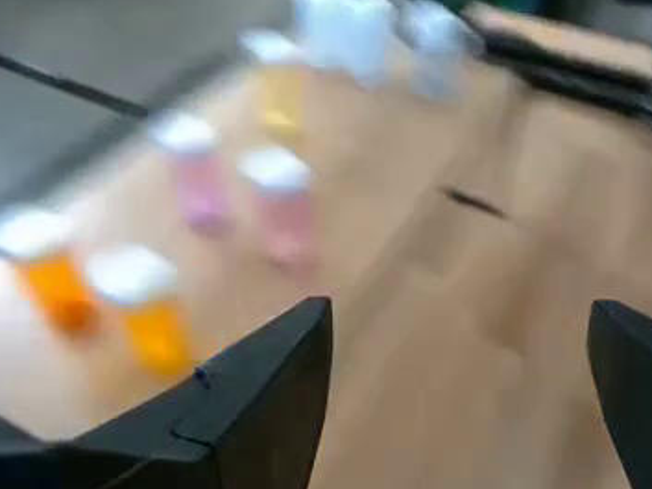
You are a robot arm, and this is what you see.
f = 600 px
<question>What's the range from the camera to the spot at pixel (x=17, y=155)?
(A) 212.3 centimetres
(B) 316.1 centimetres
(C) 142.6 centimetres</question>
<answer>A</answer>
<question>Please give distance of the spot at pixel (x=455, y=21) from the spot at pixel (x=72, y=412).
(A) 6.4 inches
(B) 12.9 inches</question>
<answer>B</answer>
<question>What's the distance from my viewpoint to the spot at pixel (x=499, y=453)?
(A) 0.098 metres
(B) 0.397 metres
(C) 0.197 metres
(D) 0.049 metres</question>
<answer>B</answer>
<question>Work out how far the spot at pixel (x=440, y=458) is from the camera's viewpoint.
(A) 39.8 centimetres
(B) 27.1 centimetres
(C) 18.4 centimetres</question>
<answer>A</answer>
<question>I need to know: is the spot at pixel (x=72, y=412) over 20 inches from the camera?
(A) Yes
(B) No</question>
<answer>B</answer>
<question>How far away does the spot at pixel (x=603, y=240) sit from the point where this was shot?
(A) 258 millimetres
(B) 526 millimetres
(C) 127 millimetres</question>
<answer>B</answer>
